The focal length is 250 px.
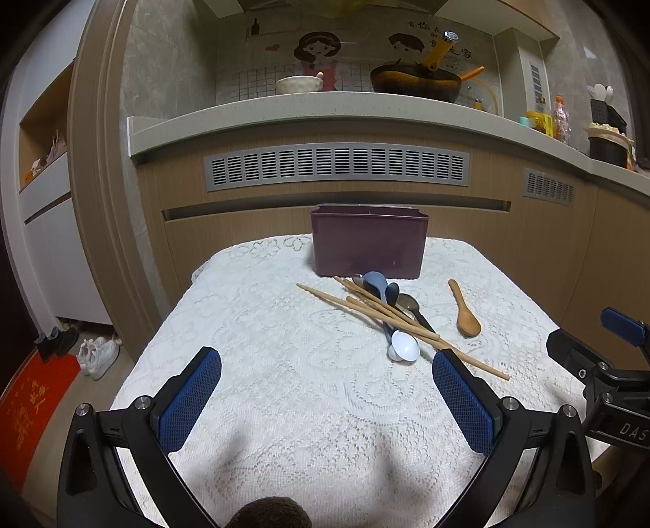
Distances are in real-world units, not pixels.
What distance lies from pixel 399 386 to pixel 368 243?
22.7 centimetres

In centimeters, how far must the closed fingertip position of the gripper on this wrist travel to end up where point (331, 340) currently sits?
15.7

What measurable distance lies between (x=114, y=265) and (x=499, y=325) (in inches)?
29.17

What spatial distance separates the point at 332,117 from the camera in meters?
0.417

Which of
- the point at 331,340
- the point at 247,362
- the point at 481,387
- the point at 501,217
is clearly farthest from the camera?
the point at 501,217

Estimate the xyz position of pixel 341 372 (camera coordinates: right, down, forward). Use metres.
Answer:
(0.016, 0.098, 0.238)

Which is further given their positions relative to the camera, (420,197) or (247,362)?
(420,197)

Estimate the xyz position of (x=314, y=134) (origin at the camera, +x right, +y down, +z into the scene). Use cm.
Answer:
(-2.2, -28.1, 44.4)

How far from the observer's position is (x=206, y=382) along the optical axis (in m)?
0.091

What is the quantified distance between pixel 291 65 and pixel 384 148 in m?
0.746

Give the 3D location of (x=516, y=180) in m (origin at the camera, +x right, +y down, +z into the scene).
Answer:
(0.490, -0.243, 0.470)

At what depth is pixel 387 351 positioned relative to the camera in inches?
10.31

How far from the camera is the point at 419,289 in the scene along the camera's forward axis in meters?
0.371

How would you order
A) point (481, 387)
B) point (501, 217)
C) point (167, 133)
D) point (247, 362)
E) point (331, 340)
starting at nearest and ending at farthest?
point (481, 387) → point (247, 362) → point (331, 340) → point (167, 133) → point (501, 217)

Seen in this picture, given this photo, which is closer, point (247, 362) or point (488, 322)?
point (247, 362)

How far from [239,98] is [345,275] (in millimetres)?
954

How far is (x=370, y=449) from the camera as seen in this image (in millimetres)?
160

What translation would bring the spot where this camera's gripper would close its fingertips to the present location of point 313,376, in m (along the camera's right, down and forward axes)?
(-0.012, 0.067, 0.104)

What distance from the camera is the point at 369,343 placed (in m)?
0.275

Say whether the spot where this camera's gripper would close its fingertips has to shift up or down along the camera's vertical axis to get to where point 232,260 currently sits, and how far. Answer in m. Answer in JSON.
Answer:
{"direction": "up", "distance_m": 0.065}

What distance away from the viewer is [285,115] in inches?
15.86

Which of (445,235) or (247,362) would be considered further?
(445,235)

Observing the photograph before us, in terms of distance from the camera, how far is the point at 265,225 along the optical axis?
53.0cm

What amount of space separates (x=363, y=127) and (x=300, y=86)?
186 millimetres

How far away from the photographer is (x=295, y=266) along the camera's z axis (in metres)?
0.454

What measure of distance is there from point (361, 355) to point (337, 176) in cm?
36.5

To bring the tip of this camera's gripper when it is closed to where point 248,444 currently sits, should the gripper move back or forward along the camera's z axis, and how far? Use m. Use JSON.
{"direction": "forward", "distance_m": 0.034}
